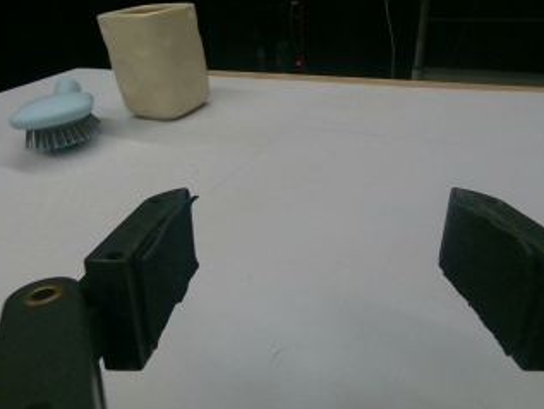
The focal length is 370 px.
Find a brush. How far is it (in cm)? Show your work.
Location: (57, 121)
Edge pixels: (41, 97), (74, 145)
Size in pixels = sqrt((74 - 41)^2 + (145 - 97)^2) = 58 px
True size ≈ 5.5 cm
Depth = focal length * true size / size in pixels = 370 * 5.5 / 58 = 35.1 cm
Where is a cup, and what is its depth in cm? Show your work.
Location: (150, 35)
Edge pixels: (114, 70), (203, 53)
Size in pixels = sqrt((203 - 114)^2 + (70 - 53)^2) = 91 px
True size ≈ 9.5 cm
Depth = focal length * true size / size in pixels = 370 * 9.5 / 91 = 38.6 cm
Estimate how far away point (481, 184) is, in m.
0.255
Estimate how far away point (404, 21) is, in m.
1.464
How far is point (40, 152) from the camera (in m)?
0.363
